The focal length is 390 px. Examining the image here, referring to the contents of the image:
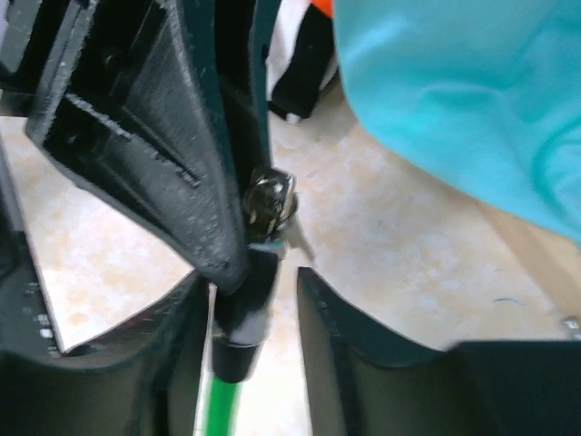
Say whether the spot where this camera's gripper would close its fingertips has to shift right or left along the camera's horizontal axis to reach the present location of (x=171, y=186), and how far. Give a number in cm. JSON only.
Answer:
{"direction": "left", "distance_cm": 2.4}

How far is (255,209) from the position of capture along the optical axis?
0.423 ft

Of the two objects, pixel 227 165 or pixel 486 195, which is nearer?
pixel 227 165

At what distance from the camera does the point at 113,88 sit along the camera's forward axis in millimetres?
121

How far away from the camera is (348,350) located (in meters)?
0.07

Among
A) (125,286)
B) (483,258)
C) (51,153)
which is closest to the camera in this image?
(51,153)

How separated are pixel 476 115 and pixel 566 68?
0.230ft

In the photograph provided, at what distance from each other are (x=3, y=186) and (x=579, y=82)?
2.053ft

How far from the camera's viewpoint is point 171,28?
0.10m

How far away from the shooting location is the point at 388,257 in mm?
323

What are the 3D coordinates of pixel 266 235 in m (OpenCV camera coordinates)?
(-0.008, 0.006, 0.129)

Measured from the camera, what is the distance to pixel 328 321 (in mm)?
93

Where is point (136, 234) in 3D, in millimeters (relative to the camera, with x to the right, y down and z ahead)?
(-164, 18, 407)

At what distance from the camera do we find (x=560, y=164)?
0.868 feet

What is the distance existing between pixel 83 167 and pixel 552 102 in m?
0.32

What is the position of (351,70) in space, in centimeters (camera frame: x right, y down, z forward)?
(4.2, -10.3, 27.6)

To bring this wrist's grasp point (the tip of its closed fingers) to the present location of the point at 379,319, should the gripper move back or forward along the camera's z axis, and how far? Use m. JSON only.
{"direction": "forward", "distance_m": 0.161}

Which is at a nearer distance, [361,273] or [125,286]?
[361,273]

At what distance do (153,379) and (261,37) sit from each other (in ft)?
0.38

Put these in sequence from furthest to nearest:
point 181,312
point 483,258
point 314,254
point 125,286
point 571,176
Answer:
point 125,286 → point 314,254 → point 483,258 → point 571,176 → point 181,312

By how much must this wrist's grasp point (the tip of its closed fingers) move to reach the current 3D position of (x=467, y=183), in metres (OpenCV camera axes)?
(0.131, -0.044, 0.121)

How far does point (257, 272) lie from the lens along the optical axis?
127 millimetres

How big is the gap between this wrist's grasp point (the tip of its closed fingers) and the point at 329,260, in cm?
19.4

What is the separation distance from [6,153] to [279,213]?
56.2 centimetres

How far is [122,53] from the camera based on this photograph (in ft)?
0.38

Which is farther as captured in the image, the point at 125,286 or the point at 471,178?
the point at 125,286

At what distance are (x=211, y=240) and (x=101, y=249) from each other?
348 mm
